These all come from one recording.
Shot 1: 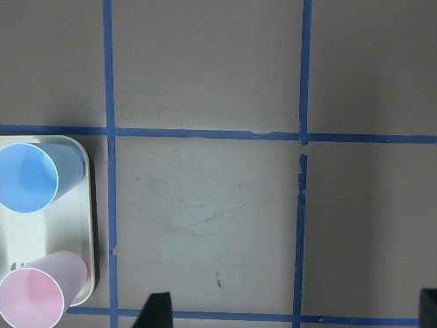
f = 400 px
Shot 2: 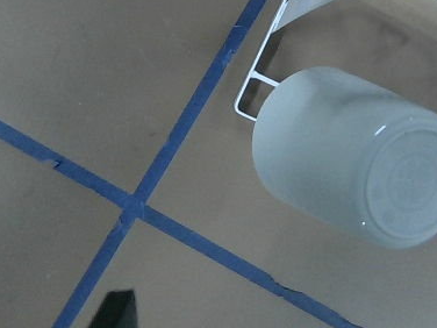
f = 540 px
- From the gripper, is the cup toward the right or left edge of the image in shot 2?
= right
